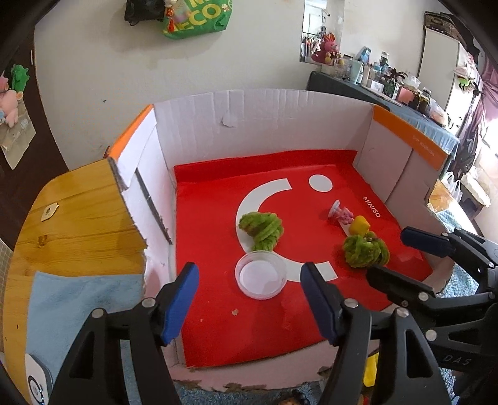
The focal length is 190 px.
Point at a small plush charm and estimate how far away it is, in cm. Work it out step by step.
Position in the image: (265, 228)
Endpoints: (244, 231), (283, 231)
Span in the image = 283 − 244 = 39 px
Physical span ≈ 3.4 cm
Depth = focal length × physical span / span in the image = 190 × 3.4 / 39 = 16.6 cm
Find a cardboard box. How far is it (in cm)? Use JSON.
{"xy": [400, 163], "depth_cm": 17.7}
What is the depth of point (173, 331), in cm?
6.8
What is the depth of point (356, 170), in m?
0.255
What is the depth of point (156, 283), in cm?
11.5
